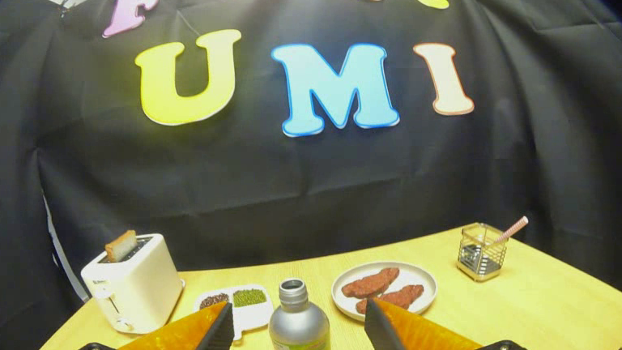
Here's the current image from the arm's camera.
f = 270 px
camera to the surface at <383, 20> distance pls
The depth at the surface at <383, 20> is 67.4 cm.

camera to the small dish at <244, 306> distance pls
The depth at the small dish at <244, 306> is 41.1 cm.

camera to the toaster at <133, 283> distance pls
The depth at the toaster at <133, 283> is 31.0 cm.

camera to the surface at <359, 262> distance pls
The depth at the surface at <359, 262> is 55.7 cm.

camera to the straw at <510, 231> distance pls
The depth at the straw at <510, 231> is 38.7 cm.

camera to the plate at <415, 278> distance pls
The depth at the plate at <415, 278> is 43.8 cm.

What depth does the camera see the bottle at <300, 337> at?
From where the picture was taken, the bottle at <300, 337> is about 18.0 cm away.

What's the depth to the surface at <387, 48>?
The surface at <387, 48> has a depth from the camera of 67.9 cm.

